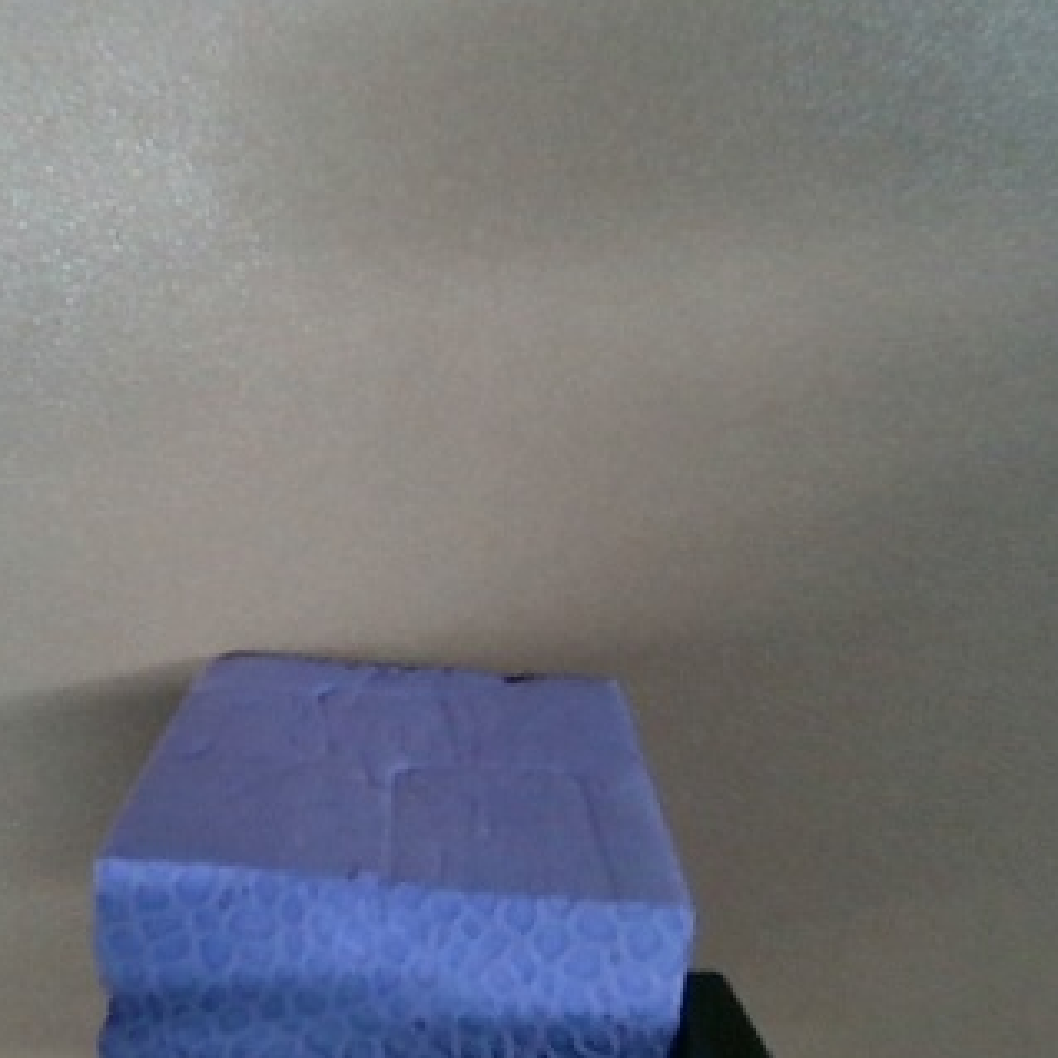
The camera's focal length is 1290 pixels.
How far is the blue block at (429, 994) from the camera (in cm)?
13.1
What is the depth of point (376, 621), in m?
0.182
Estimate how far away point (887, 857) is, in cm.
18.7
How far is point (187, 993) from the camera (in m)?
0.132
